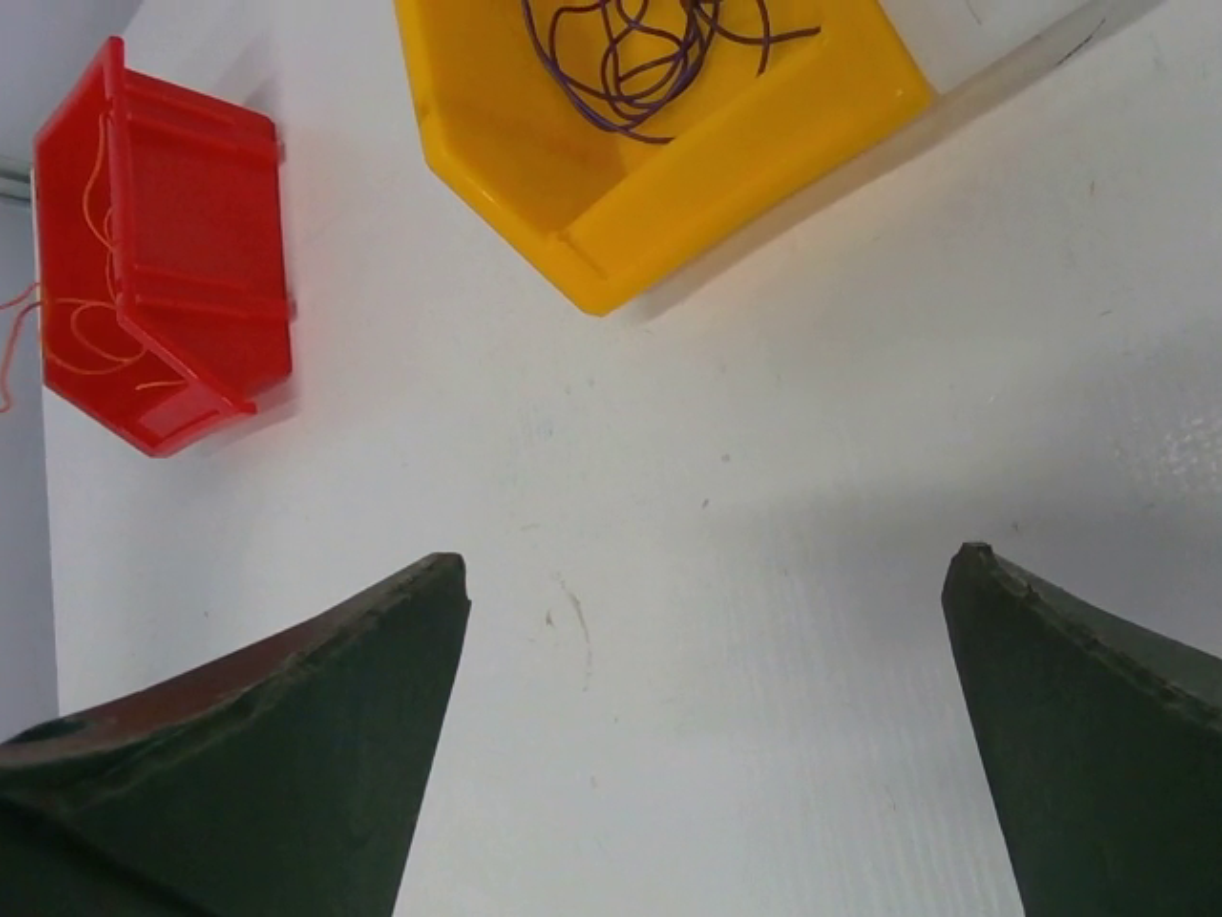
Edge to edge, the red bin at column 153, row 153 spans 5.4 in.
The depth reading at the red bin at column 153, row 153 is 15.5 in.
